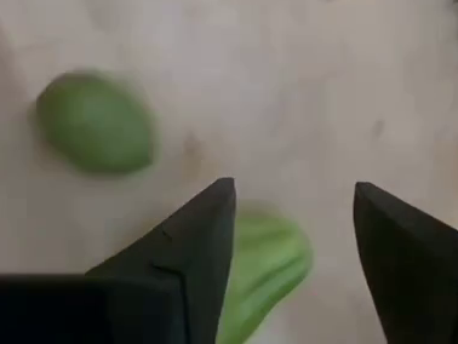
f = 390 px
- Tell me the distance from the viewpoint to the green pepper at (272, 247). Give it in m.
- ~0.209 m
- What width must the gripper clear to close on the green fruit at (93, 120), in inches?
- ~1.6 in
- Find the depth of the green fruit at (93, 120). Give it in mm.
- ~177 mm
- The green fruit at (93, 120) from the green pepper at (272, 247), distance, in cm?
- ~11.0 cm
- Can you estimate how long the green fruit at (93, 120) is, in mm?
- ~58 mm
